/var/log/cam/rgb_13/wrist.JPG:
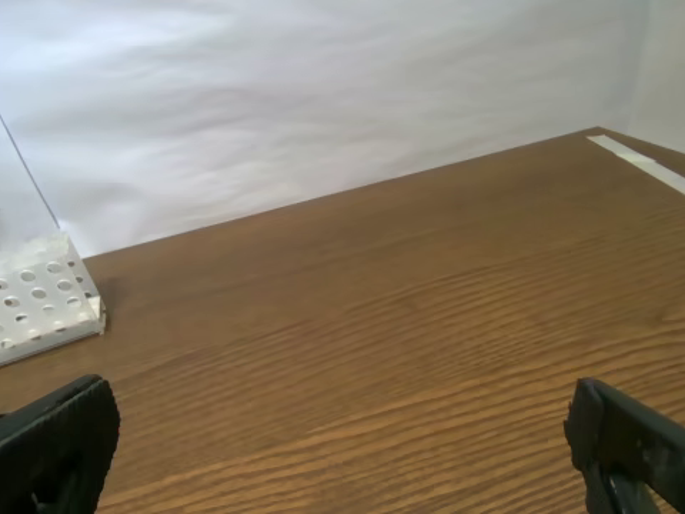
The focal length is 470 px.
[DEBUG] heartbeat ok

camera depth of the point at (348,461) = 11.5 in
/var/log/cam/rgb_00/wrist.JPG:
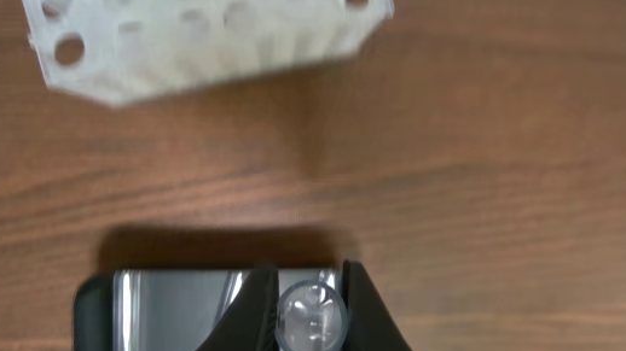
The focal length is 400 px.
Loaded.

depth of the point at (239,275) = 11.4 in
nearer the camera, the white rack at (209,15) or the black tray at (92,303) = The white rack
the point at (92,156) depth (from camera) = 11.0 in
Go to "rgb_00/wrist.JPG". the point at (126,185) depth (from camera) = 11.2 in
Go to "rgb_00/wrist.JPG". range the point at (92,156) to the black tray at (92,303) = 4.0 in
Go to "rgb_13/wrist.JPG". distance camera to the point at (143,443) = 13.0 in
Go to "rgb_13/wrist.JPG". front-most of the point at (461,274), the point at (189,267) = The point at (461,274)
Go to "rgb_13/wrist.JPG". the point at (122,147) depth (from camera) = 22.2 in
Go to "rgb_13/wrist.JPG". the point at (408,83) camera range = 23.9 in
